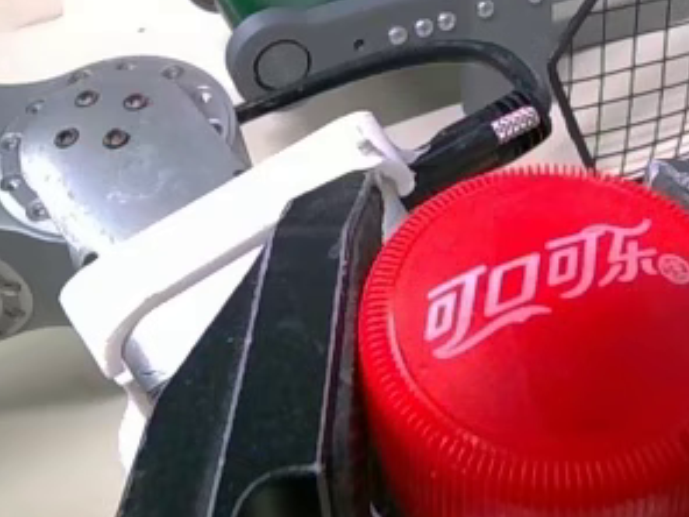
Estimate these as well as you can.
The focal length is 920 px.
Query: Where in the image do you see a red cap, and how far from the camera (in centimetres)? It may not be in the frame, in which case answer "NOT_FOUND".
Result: x=557, y=373, 7 cm
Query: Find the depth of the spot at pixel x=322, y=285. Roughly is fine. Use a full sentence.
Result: Looking through the camera, the spot at pixel x=322, y=285 is about 7 cm away.
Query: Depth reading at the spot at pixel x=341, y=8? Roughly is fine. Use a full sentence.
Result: Measured from the camera, the spot at pixel x=341, y=8 is 34 cm away.
